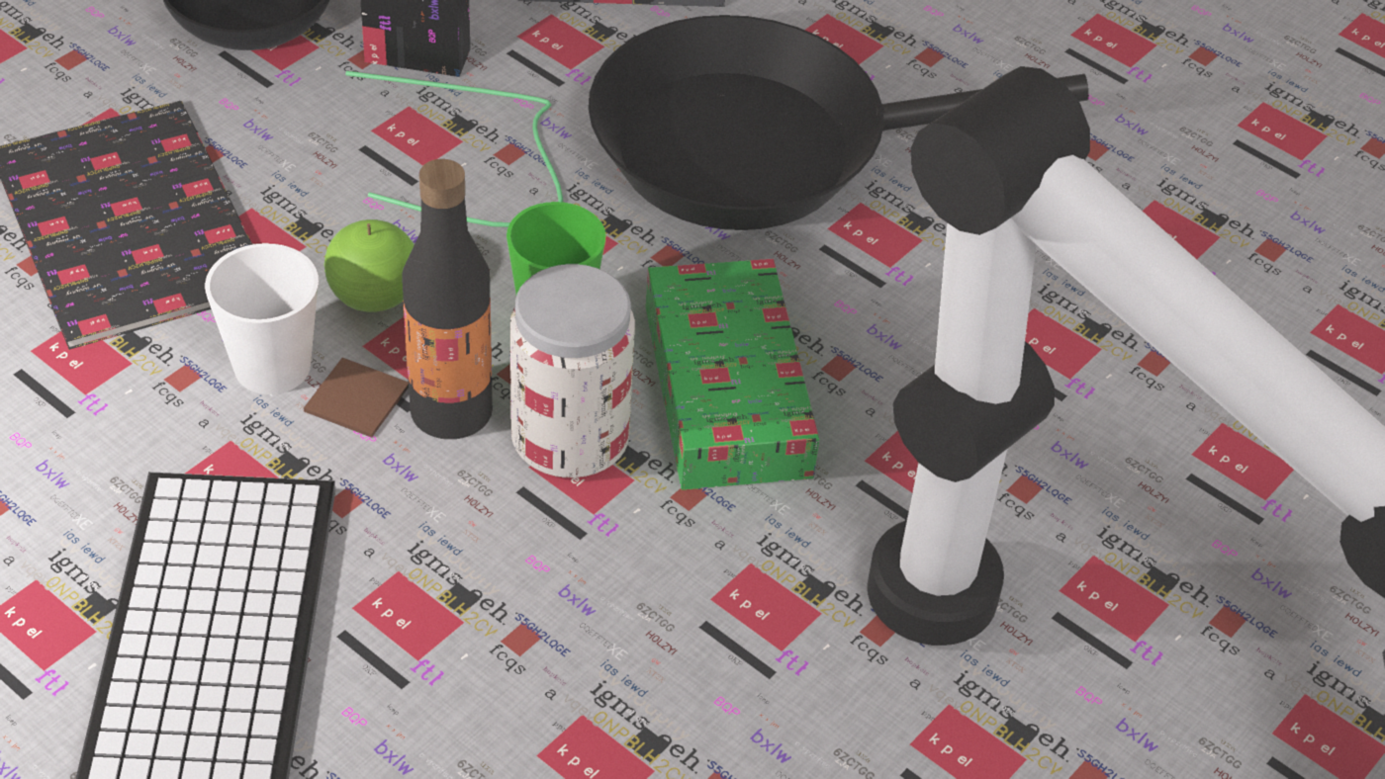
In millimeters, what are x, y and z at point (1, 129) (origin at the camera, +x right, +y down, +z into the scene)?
(-560, -211, 1807)

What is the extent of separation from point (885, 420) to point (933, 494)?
0.728 feet

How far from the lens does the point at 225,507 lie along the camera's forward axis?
153.5 centimetres

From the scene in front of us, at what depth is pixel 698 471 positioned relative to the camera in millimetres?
1576

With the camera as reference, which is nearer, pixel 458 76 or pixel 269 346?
pixel 269 346

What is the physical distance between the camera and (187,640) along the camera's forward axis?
1.46 metres

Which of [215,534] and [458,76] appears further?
[458,76]

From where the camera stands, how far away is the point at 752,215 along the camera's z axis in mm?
1737

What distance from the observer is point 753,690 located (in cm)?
147.7

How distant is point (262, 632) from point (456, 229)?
0.29 m

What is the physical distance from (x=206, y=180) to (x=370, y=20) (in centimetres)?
20.3

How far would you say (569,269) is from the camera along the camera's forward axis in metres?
1.53

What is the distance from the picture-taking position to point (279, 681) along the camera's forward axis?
144.2cm

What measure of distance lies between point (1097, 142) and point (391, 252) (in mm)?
612

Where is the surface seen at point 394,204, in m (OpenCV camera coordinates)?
(-0.237, -0.147, 1.772)

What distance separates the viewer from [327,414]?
5.294ft

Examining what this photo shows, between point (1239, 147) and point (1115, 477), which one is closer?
point (1115, 477)
